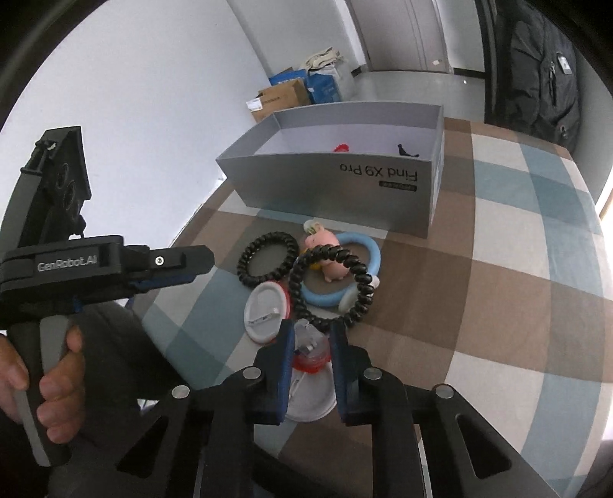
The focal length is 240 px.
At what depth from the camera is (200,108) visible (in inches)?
31.72

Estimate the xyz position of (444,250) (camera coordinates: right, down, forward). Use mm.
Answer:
(88, -10, 139)

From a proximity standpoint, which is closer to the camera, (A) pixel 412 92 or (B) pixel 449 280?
(B) pixel 449 280

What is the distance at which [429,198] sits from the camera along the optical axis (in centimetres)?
12.0

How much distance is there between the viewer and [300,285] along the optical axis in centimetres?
14.6

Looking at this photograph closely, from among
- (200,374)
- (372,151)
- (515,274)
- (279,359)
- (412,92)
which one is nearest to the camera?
(279,359)

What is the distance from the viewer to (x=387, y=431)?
0.05 meters

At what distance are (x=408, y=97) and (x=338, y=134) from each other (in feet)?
5.05

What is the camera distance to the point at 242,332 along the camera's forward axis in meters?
0.15

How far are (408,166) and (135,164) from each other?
1.00m

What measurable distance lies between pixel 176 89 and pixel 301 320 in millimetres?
1117

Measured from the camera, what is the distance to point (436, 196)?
150 mm

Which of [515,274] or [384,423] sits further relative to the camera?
[515,274]

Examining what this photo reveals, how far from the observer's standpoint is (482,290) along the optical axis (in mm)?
115

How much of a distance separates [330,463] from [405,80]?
2300 millimetres

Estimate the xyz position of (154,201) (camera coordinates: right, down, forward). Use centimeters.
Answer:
(-65.9, -27.0, 79.8)

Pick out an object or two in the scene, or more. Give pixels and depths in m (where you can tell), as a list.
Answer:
- blue ring (364, 249)
- pink figurine (321, 238): 0.144 m
- black spiral hair tie (267, 264)
- grey open box (337, 180): 0.145 m

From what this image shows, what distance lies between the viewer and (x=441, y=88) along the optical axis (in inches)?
47.35
